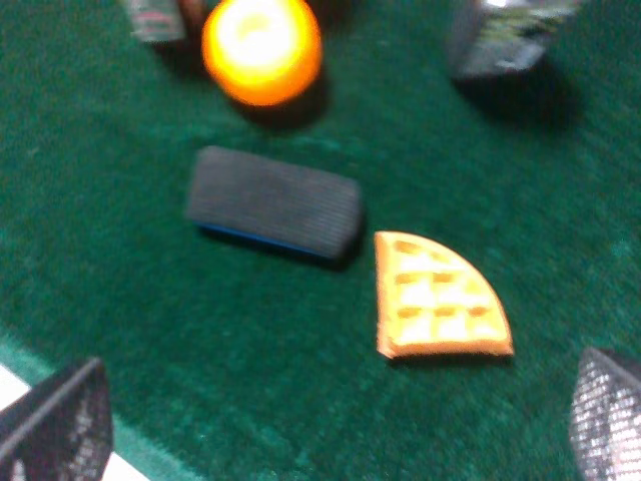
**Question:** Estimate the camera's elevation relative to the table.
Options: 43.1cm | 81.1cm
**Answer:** 43.1cm

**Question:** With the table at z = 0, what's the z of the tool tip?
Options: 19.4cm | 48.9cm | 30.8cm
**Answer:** 30.8cm

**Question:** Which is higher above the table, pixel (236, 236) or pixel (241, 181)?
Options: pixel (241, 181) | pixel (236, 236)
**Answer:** pixel (241, 181)

